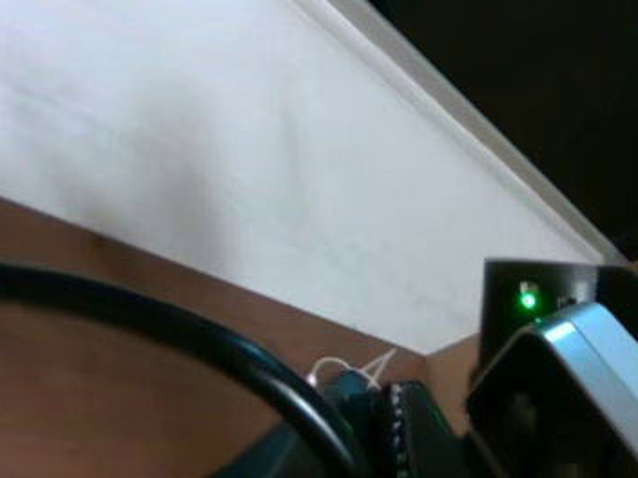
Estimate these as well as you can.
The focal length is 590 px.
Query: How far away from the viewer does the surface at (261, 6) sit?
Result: 18.1 inches
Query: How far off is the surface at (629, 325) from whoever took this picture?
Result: 8.0 inches
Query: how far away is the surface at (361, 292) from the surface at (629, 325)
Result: 26.1 inches
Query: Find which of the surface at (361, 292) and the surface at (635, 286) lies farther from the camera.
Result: the surface at (361, 292)
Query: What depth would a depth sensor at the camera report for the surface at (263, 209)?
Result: 26.5 inches
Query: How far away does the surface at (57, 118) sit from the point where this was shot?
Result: 20.8 inches
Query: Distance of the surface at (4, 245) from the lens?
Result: 22.8 inches
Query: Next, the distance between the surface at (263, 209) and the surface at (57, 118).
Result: 9.1 inches
